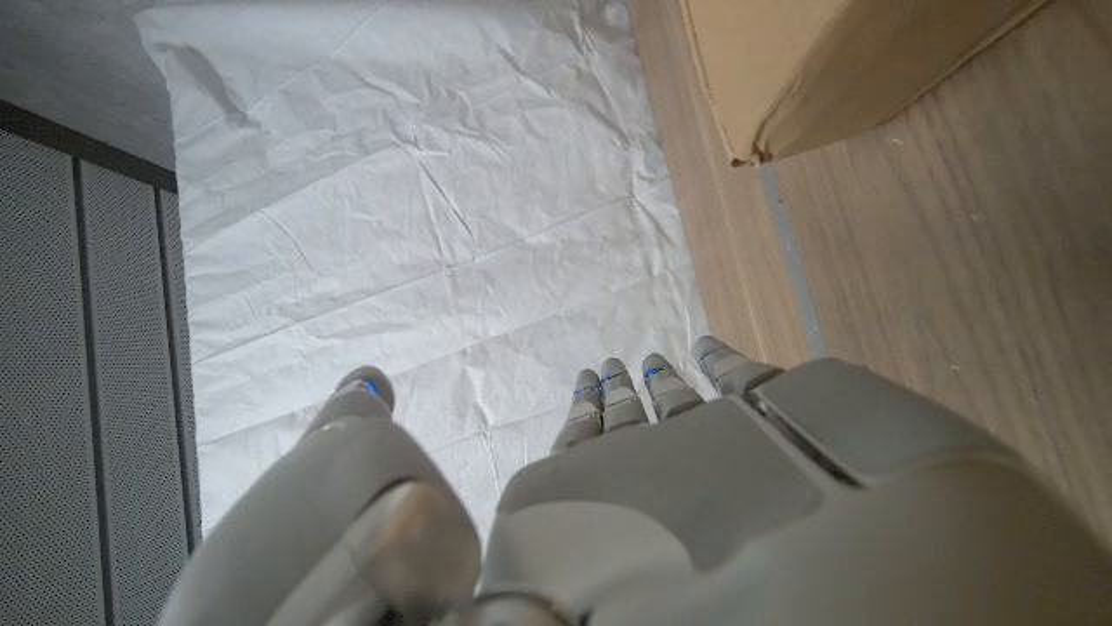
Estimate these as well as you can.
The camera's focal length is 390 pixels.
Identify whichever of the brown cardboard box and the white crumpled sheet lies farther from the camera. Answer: The white crumpled sheet
